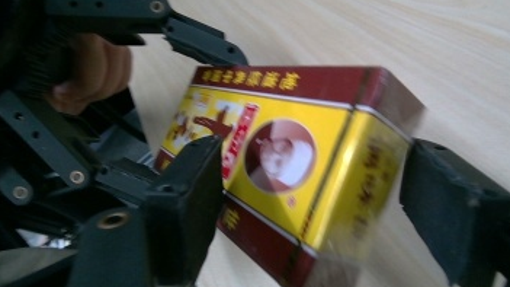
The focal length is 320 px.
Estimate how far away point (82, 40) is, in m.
0.164
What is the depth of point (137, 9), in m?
0.132
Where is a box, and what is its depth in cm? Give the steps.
Location: (314, 123)
Edges: (244, 251), (315, 68)
Span in the image = √((315 - 244)² + (251 - 68)²) = 196 px
Actual span ≈ 5.8 cm
Depth = focal length × actual span / span in the image = 320 × 5.8 / 196 = 9.5 cm
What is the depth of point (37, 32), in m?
0.131
